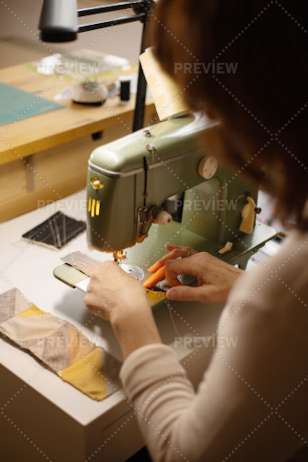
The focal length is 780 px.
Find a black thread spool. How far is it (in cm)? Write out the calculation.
Location: (124, 90)
Opposite edges: (124, 77), (125, 104)
Size in the image = √((125 − 124)² + (104 − 77)²) = 27 px
True size ≈ 5.9 cm
Depth = focal length × true size / size in the image = 780 × 5.9 / 27 = 170.4 cm
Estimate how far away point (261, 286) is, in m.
0.956
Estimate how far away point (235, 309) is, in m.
0.968
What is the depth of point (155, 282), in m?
1.261
